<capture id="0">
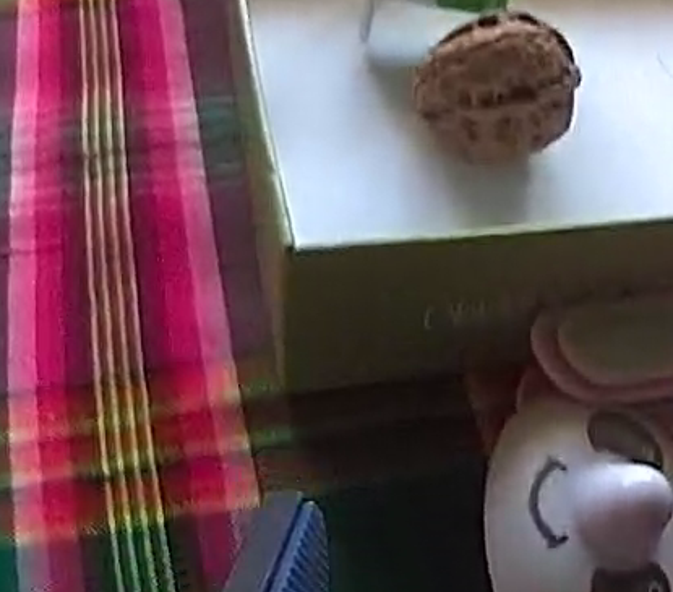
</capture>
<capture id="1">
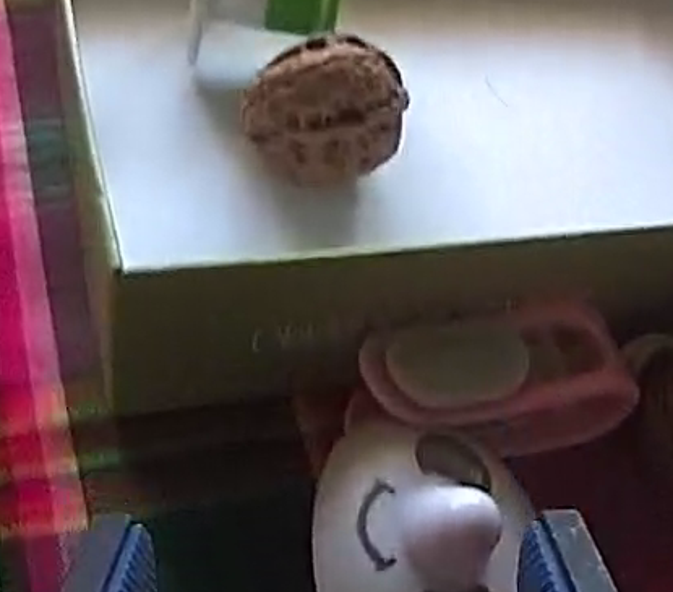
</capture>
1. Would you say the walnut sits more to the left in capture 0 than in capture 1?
No
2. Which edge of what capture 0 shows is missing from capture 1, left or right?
Left
